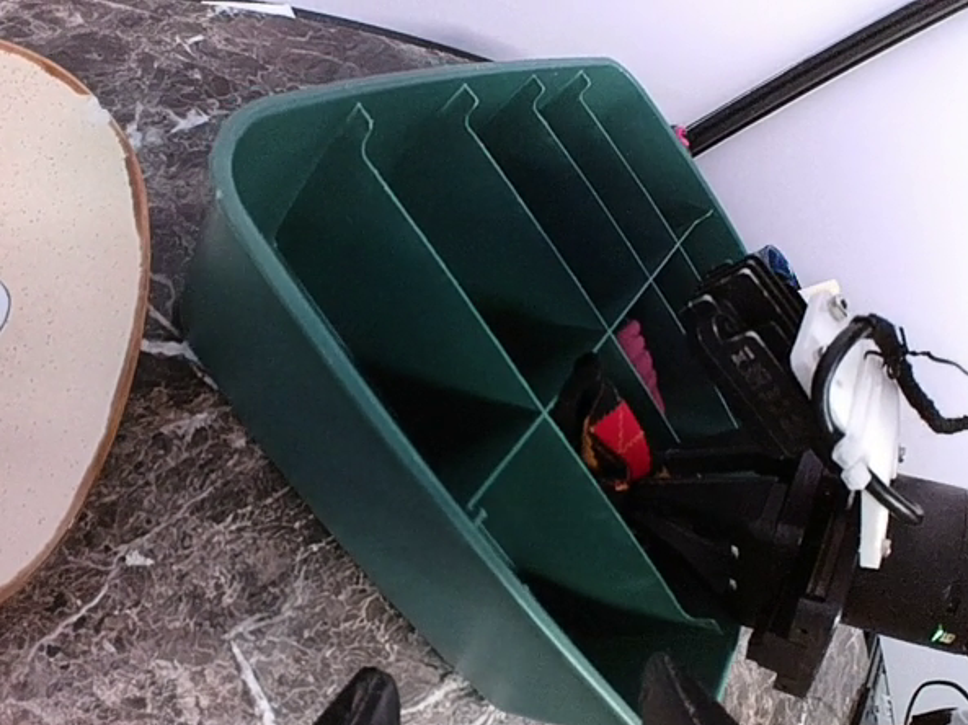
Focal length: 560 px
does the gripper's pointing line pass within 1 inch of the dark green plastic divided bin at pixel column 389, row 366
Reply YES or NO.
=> NO.
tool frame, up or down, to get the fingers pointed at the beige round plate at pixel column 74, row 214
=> Up.
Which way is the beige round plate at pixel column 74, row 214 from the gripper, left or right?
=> Left.
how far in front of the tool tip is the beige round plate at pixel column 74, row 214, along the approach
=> 85 millimetres.
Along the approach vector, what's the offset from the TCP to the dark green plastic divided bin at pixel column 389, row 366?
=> 117 millimetres.
